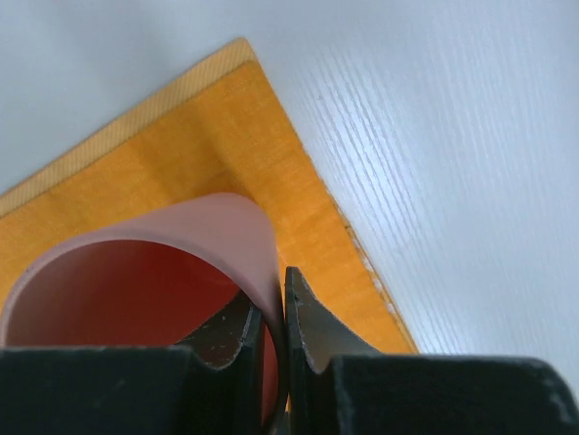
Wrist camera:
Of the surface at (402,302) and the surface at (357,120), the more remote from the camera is the surface at (402,302).
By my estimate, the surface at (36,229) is 0.239 m from the camera.
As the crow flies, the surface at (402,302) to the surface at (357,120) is 0.137 m.
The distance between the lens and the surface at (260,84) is 0.221 m.
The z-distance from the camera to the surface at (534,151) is 0.251 m.
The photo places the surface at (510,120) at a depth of 0.243 m.
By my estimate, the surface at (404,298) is 0.281 m from the camera.
